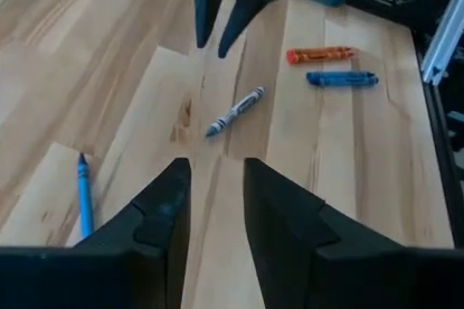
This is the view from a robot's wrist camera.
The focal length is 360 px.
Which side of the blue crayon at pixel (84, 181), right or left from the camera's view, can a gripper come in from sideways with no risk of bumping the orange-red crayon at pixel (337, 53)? left
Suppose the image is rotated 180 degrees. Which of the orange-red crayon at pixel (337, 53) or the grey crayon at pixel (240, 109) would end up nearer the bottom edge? the orange-red crayon
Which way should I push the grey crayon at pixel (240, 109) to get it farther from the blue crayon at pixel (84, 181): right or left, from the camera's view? right
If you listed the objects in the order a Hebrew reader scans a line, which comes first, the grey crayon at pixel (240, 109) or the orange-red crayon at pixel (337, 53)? the orange-red crayon
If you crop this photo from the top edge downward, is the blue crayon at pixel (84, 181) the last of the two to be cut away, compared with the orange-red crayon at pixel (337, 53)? yes
